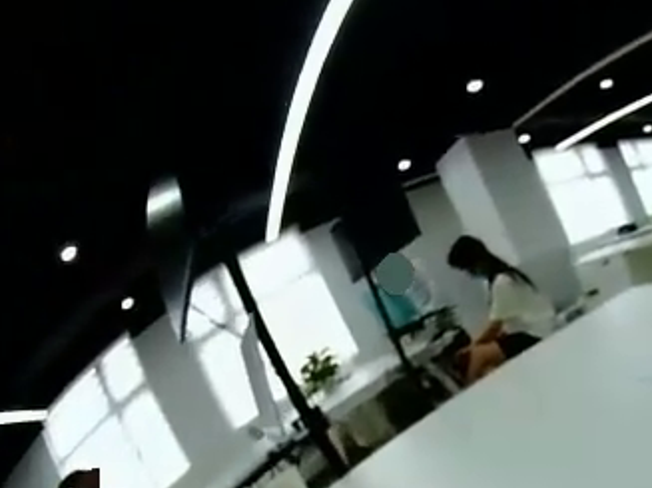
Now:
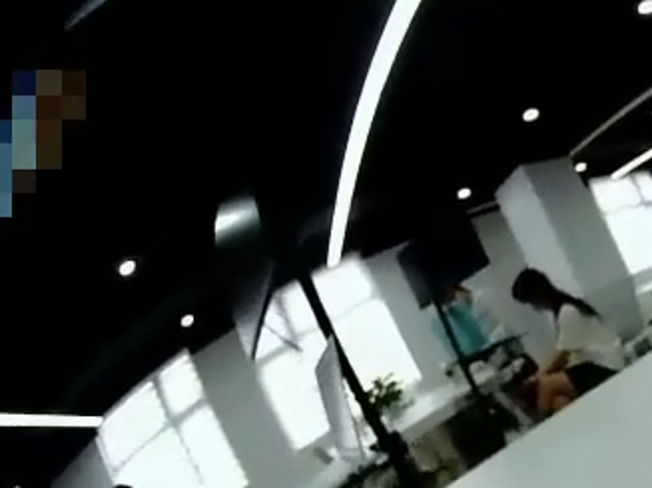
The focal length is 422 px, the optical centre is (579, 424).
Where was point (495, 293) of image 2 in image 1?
[429, 264]
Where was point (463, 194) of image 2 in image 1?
[403, 165]
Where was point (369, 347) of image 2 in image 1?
[306, 322]
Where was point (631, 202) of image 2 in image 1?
[574, 173]
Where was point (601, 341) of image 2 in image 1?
[534, 311]
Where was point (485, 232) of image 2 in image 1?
[420, 204]
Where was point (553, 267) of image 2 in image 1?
[491, 236]
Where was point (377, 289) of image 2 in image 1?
[315, 263]
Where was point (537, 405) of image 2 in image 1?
[467, 375]
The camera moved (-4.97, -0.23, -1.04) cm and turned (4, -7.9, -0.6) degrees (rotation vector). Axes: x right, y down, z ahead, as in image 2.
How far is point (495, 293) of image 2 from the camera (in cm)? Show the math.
In image 1: (429, 264)
Lens distortion: too large to triangulate
Depth ≈ 454.8 cm
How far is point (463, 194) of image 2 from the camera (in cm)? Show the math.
In image 1: (403, 165)
Lens distortion: too large to triangulate
Depth ≈ 401.9 cm
